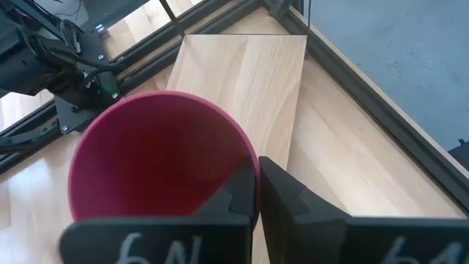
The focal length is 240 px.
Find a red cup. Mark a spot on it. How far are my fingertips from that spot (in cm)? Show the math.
Where the fingertips would meet: at (256, 172), depth ≈ 10.9 cm
Red cup: at (163, 147), depth ≈ 13.2 cm
Forward = object depth - fingertip depth = 13.2 - 10.9 = 2.3 cm
Right of the fingertips ≈ -4.9 cm
Down from the fingertips ≈ -1.0 cm
Straight-line distance = sqrt(forward^2 + right^2 + down^2) = sqrt(2.3^2 + (-4.9)^2 + (-1.0)^2) = 5.5 cm
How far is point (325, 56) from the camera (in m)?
0.355
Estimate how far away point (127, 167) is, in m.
0.121
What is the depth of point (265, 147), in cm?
29.5
